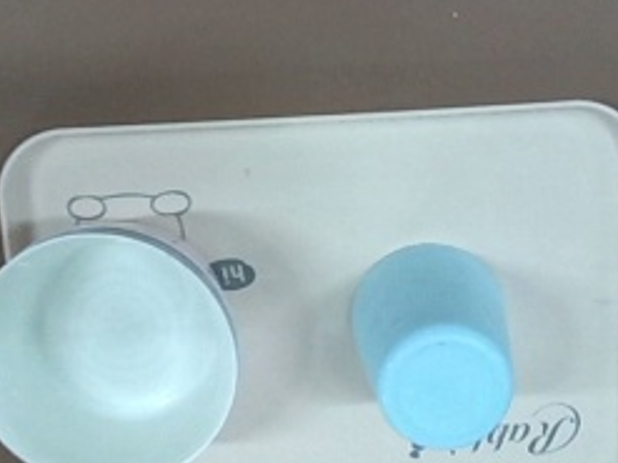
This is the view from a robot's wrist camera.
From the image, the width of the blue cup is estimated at 5.9 cm.
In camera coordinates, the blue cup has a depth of 39.2 cm.
